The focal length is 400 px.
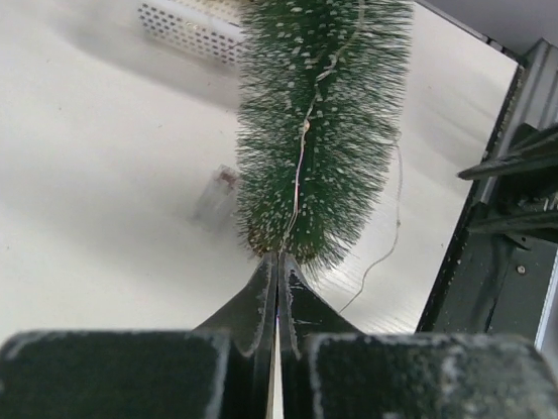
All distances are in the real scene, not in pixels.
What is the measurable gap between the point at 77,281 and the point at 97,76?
25.6 centimetres

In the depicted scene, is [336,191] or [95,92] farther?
[95,92]

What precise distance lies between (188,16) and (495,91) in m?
0.480

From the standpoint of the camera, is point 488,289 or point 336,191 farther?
point 488,289

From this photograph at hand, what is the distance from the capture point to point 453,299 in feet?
1.503

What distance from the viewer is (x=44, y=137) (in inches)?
17.49

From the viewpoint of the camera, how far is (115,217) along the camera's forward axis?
0.423 m

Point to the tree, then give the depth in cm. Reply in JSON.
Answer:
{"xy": [322, 151], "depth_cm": 26.8}

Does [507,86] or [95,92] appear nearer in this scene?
[95,92]

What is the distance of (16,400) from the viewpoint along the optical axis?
31 millimetres

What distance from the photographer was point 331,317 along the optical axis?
8.6cm

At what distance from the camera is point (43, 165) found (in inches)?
16.98

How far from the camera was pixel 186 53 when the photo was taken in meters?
0.522

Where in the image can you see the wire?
[300, 162]

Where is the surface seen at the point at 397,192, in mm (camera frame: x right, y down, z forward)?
(151, -22, 505)

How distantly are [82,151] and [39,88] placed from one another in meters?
0.102

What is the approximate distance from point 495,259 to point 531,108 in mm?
280

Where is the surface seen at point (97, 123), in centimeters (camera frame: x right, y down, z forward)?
(-21.3, -10.0, 46.3)

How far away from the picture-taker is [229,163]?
1.556 feet
